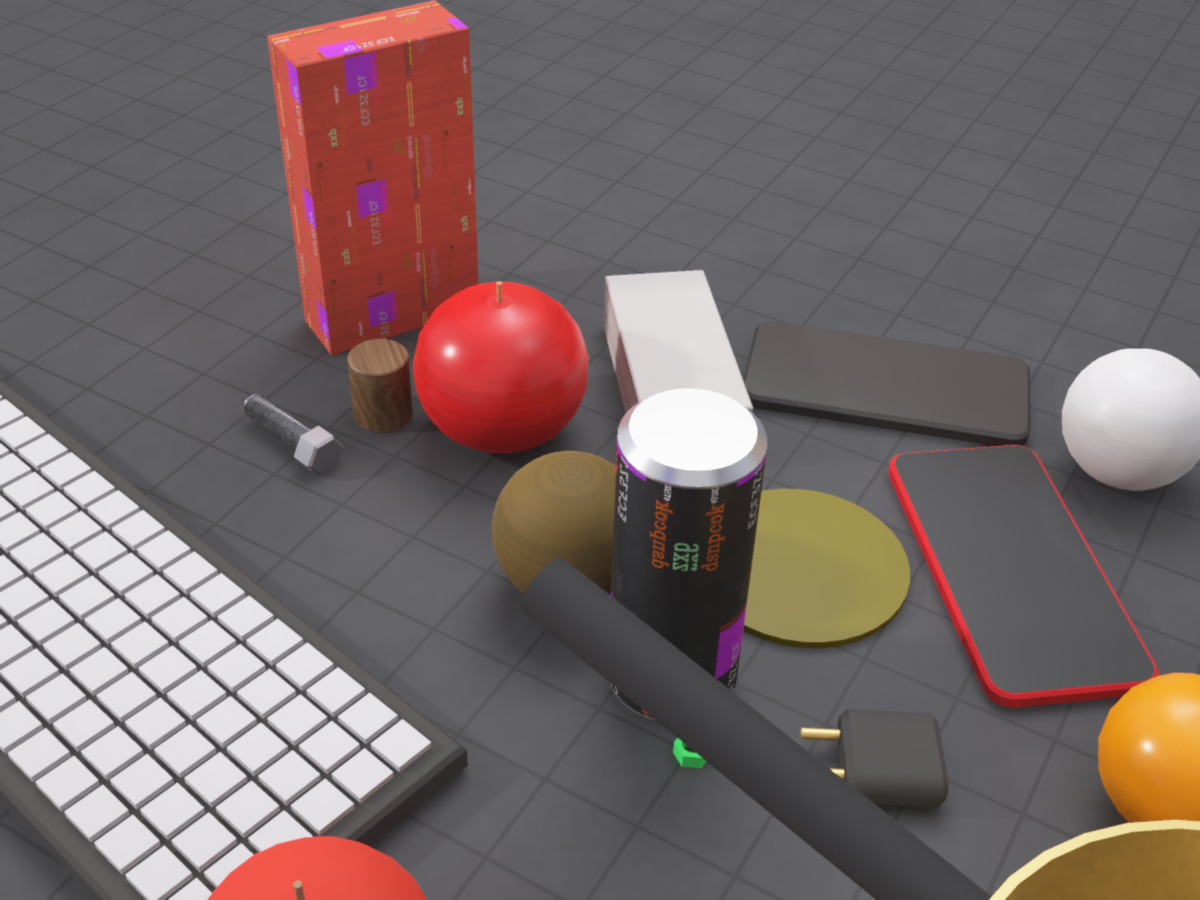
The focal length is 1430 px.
(1) Is the ball at pixel (557, 518) or is the spot at pixel (214, 495) the farther one from the camera? Answer in a sentence.
Solution: That would be the spot at pixel (214, 495).
(2) Find how much deeper the box at pixel (378, 168) is than the spot at pixel (589, 883) in this image. Measure in millimeters. Answer in a sentence.
Solution: The box at pixel (378, 168) is 184 mm farther back.
(3) In three-dimensional space, how far apart are the box at pixel (378, 168) and the ball at pixel (557, 518), in millimeters? Tell me briefly.
Solution: Roughly 226 mm.
